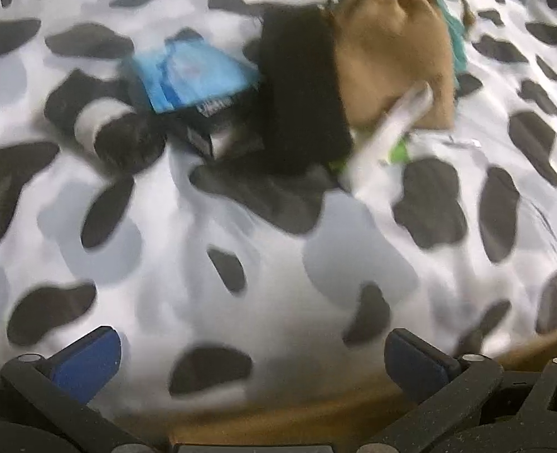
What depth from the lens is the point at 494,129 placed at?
33.5 cm

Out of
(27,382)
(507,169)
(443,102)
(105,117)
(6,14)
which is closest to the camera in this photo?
(27,382)

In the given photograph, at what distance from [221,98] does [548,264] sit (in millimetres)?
291

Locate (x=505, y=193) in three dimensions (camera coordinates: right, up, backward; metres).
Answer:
(0.184, 0.028, -0.299)

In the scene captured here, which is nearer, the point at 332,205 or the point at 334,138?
the point at 334,138

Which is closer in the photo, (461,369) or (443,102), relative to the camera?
(461,369)

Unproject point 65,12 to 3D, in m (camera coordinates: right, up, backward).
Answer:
(-0.212, 0.220, -0.340)

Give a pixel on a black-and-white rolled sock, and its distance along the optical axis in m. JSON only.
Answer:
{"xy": [101, 121], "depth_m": 0.243}

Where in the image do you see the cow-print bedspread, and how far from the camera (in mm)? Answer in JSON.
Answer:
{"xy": [200, 221], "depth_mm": 252}

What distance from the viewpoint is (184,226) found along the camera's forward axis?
0.249m

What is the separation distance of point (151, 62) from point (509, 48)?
0.420m

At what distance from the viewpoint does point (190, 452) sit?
60mm

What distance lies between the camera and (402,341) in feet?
0.399

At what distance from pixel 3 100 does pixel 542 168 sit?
46.9cm

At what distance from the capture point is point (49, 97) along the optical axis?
0.828 feet

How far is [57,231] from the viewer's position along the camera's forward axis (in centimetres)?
23.0

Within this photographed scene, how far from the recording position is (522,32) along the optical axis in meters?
0.472

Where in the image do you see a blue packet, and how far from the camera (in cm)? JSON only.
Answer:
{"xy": [190, 73], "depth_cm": 27.3}

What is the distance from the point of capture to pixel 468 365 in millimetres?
91

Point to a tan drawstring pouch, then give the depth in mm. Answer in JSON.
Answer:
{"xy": [391, 37], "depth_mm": 262}

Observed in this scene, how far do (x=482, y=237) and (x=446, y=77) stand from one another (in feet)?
0.395
